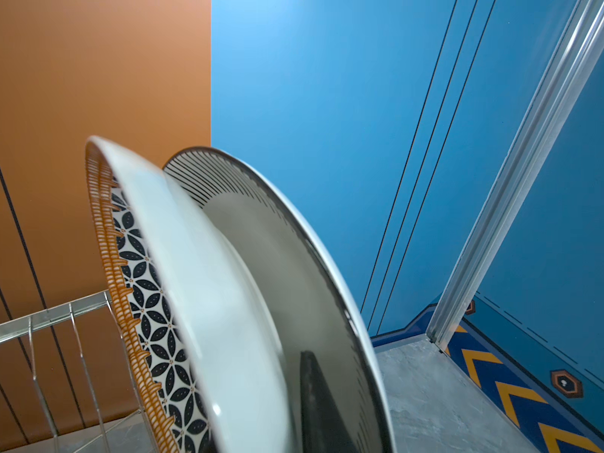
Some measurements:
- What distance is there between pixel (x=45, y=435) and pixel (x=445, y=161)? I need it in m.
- 0.793 meters
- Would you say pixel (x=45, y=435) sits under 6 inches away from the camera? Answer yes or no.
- no
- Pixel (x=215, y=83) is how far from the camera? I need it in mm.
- 276 millimeters
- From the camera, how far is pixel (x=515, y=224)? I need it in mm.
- 567 millimeters
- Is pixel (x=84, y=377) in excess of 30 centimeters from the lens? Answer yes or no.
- yes
